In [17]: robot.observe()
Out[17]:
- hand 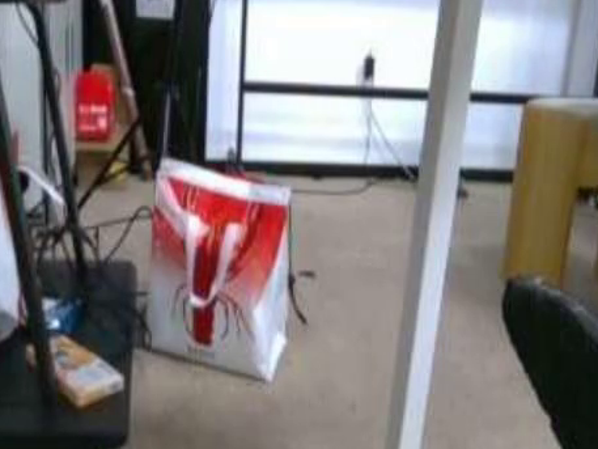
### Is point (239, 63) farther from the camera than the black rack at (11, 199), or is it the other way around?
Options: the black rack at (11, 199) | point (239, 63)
point (239, 63)

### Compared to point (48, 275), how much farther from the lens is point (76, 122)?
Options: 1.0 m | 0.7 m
1.0 m

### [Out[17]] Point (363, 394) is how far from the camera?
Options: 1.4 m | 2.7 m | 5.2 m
1.4 m

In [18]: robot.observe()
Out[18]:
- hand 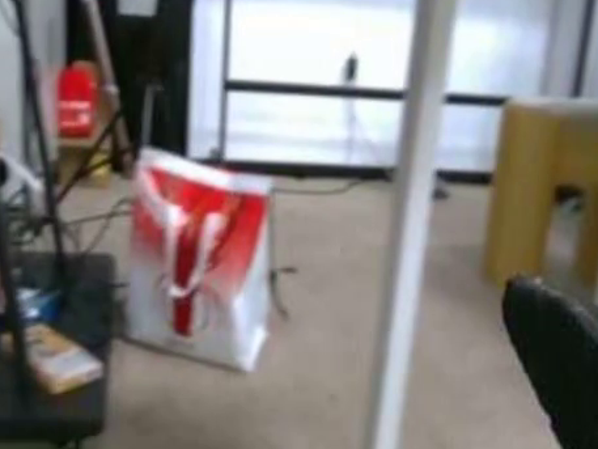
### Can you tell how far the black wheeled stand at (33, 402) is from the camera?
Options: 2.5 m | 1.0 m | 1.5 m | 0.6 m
1.0 m

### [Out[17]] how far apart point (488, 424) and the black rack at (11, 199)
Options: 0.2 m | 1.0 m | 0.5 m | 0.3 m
1.0 m

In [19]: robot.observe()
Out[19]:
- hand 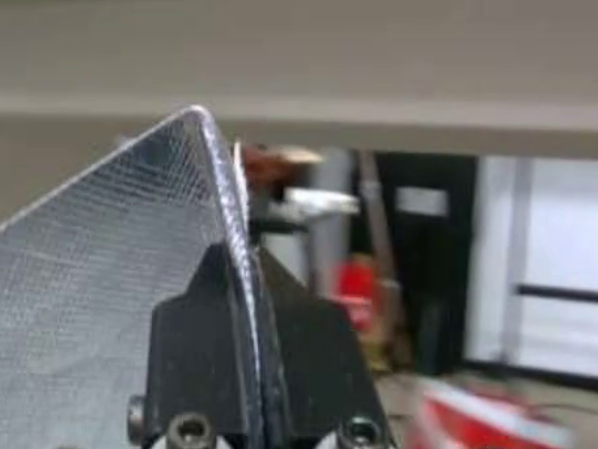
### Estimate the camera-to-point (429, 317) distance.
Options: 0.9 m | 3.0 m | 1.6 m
3.0 m

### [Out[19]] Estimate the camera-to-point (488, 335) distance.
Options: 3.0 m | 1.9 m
3.0 m

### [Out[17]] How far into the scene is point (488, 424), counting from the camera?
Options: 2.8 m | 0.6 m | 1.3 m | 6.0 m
1.3 m

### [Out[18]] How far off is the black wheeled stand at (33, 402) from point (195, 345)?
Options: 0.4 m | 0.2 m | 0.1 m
0.4 m

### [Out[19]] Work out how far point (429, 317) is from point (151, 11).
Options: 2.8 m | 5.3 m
2.8 m

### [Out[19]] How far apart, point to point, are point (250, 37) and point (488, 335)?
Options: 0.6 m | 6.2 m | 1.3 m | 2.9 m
2.9 m

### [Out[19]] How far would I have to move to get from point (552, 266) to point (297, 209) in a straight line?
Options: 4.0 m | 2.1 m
2.1 m

